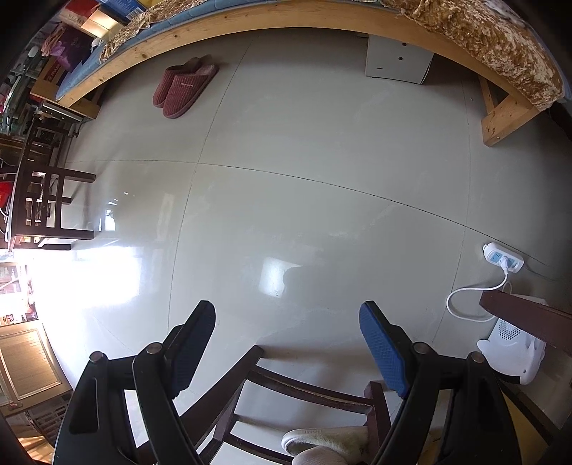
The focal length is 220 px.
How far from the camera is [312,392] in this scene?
43.1 cm

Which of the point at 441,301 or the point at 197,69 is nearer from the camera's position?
the point at 441,301

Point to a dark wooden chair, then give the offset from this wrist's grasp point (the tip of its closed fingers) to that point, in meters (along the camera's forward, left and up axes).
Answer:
(292, 389), offset (0.307, -0.017, -0.303)

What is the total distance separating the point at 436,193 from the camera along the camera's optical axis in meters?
0.471

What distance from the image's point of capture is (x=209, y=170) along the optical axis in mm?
608

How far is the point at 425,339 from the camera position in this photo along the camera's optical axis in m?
0.484

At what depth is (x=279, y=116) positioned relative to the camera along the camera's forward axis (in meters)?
0.557

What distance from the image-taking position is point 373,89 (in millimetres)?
493

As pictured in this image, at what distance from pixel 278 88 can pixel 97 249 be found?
1.029 meters

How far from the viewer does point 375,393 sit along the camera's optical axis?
45.2 cm

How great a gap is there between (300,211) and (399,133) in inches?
14.07

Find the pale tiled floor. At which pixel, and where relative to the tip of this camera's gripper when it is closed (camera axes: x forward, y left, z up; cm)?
[286,214], offset (43.0, -0.2, 11.4)

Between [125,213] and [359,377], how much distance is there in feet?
3.308

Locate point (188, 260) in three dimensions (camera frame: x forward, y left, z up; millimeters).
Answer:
(630, 301, -46)

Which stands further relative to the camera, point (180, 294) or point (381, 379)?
point (180, 294)

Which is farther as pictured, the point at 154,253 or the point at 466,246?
the point at 154,253

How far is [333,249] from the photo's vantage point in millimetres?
537

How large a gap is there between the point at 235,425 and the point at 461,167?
1154mm

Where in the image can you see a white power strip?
[503, 257]

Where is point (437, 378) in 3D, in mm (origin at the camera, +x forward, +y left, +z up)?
(60, -60, -53)
